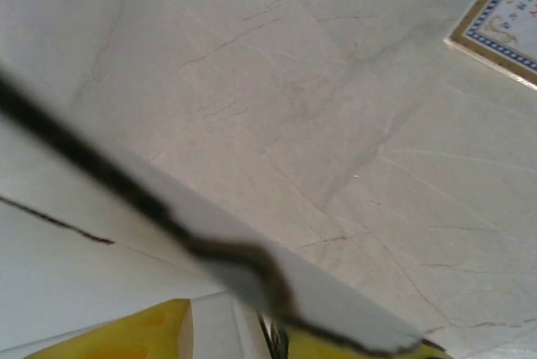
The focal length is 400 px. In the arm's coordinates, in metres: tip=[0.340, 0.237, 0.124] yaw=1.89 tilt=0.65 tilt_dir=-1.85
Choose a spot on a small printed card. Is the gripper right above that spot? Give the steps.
Small printed card: pixel (504, 29)
Going straight down, the gripper lands at: (355, 222)
Gap right in the image ≈ 0.052 m
Gap up in the image ≈ 0.075 m
Image right, in the arm's axes = (cos(yaw), sin(yaw)) = (cos(1.89), sin(1.89)) = (-0.314, 0.949)
Image up, in the arm's axes = (-sin(yaw), cos(yaw)) = (-0.949, -0.314)
Move = gap right × image right + gap up × image up = 0.052 × (-0.314, 0.949) + 0.075 × (-0.949, -0.314) = (-0.088, 0.026) m
New position = tip + move = (0.340, 0.237) + (-0.088, 0.026) = (0.252, 0.263) m
Distance to move = √((-0.088)² + 0.026²) = 0.092 m
Lined up (within 0.02 m)? 0.092 ≥ 0.02, so no
